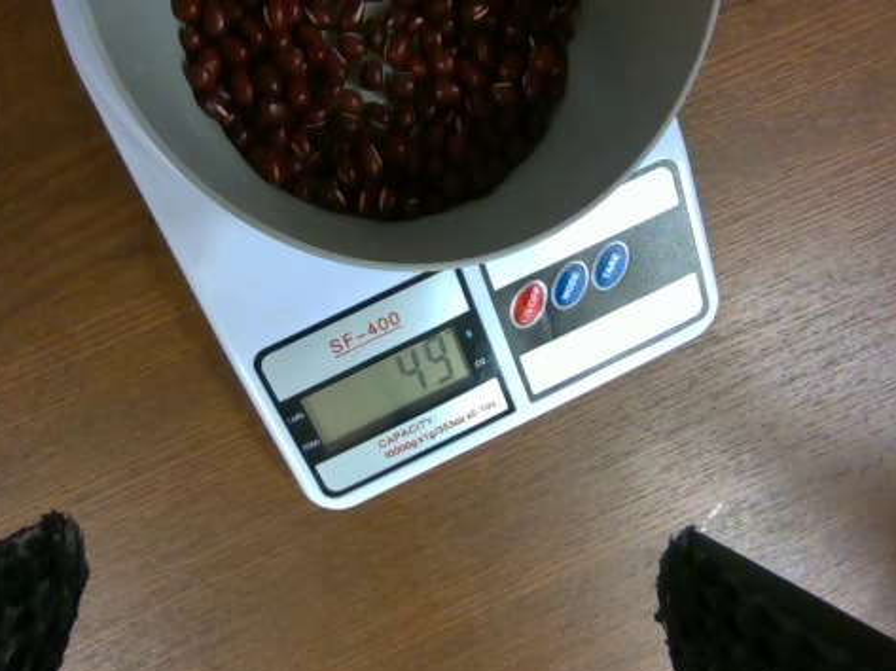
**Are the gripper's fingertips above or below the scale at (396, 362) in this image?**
Below

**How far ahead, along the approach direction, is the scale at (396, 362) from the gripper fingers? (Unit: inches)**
3.9

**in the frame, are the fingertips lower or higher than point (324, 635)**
Higher

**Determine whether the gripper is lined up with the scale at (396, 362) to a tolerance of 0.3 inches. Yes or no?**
No

